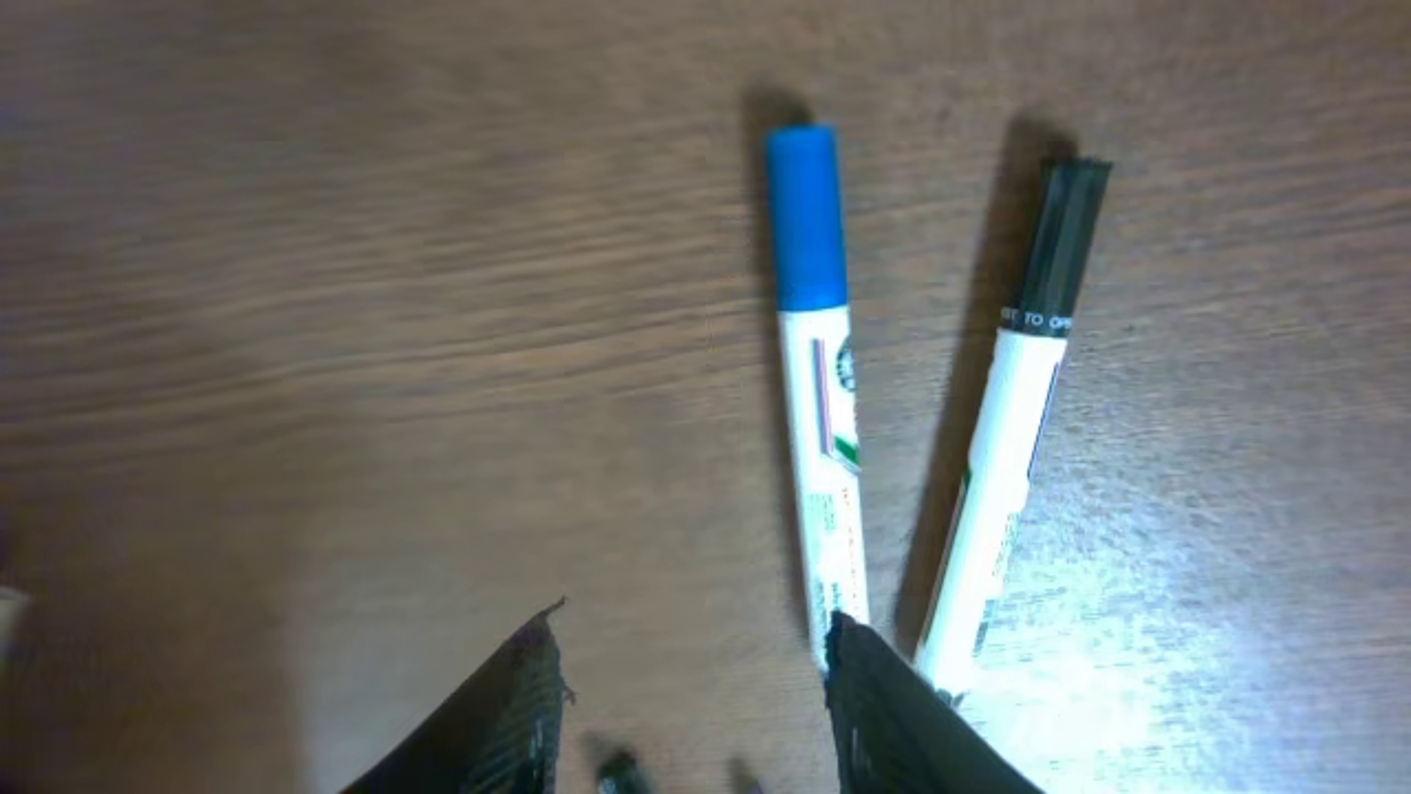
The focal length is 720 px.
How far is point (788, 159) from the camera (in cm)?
15.1
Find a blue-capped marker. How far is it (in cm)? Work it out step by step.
Pixel: (801, 153)
Opposite edges: (787, 398), (853, 393)
Span in pixels = sqrt((853 - 787)**2 + (398 - 393)**2) = 66 px
Actual span ~ 1.5 cm
Distance from the camera = focal length * actual span / span in pixels = 720 * 1.5 / 66 = 16.4 cm
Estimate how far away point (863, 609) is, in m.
0.180
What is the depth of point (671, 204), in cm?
16.7
